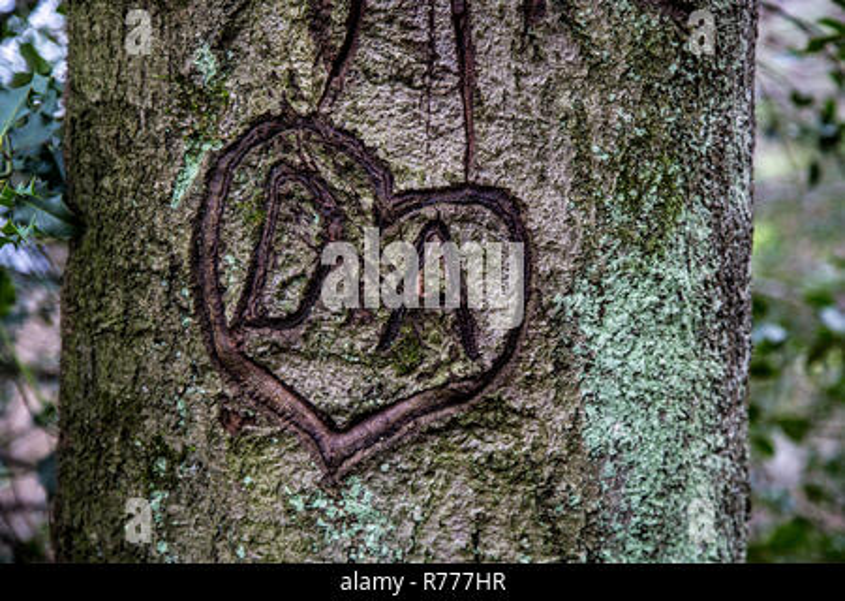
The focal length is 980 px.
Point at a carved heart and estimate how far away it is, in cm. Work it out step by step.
Position in the image: (254, 318)
Opposite edges: (269, 119), (378, 449)
Span in pixels = √((378 − 269)² + (449 − 119)²) = 348 px
Real span ≈ 18.5 cm
Depth = focal length × real span ÷ span in pixels = 980 × 18.5 ÷ 348 = 52.1 cm
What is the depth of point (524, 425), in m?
0.520
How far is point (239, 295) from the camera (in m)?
0.527
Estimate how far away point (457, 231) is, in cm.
52.2
